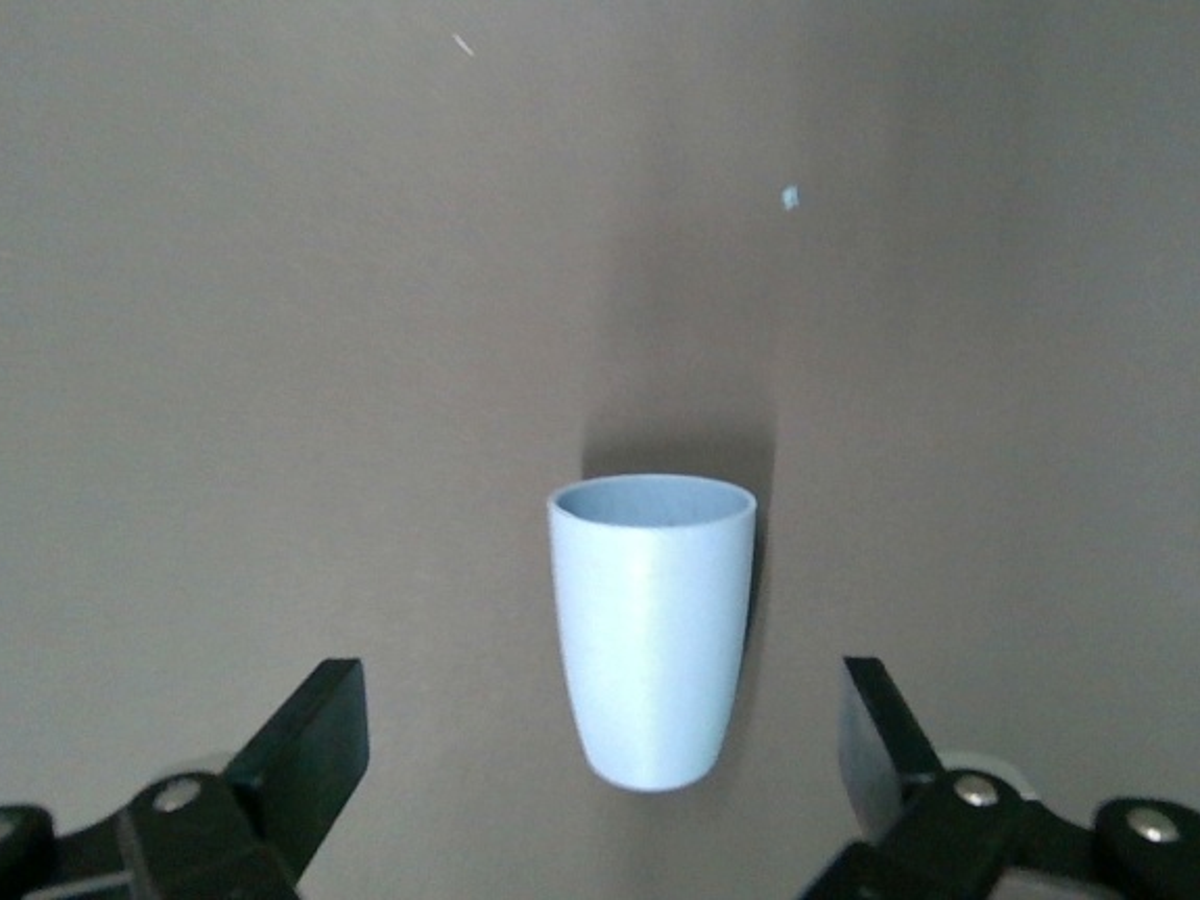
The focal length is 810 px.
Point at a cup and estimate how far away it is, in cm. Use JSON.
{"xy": [650, 550], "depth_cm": 27.1}
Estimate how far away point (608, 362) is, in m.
0.343
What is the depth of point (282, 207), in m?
0.332
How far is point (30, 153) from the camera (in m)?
0.325
